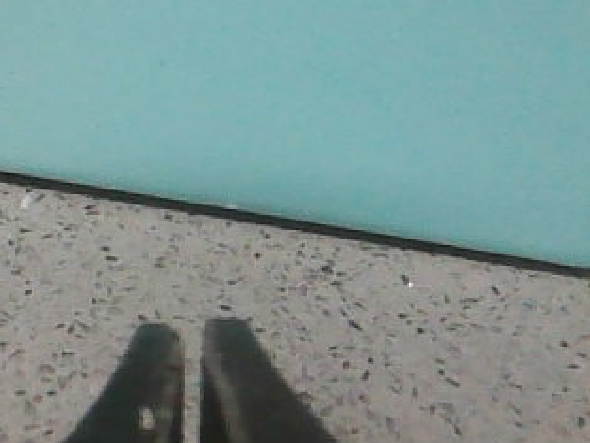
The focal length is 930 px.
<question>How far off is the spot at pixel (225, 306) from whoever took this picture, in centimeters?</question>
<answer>I'd say 19.9 centimeters.</answer>
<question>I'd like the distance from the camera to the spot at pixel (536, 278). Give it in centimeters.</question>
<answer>Maybe 23.1 centimeters.</answer>
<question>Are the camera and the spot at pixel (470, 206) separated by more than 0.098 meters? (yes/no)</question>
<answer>Yes.</answer>
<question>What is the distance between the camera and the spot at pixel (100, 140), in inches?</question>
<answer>8.0 inches or so.</answer>
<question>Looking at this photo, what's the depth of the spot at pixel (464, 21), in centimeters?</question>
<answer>The spot at pixel (464, 21) sits about 18.3 centimeters away.</answer>
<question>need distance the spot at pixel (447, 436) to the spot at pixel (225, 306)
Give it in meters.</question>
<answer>Just about 0.051 meters.</answer>
